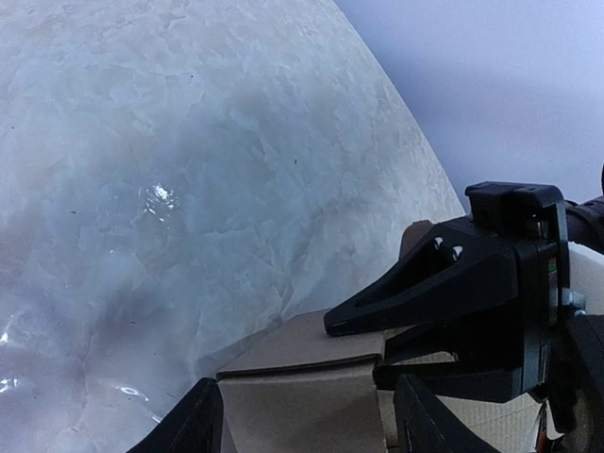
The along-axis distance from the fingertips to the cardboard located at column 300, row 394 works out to 11 millimetres.
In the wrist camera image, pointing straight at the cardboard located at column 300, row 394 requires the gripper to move down.
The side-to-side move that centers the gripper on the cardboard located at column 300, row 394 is 2 millimetres left.
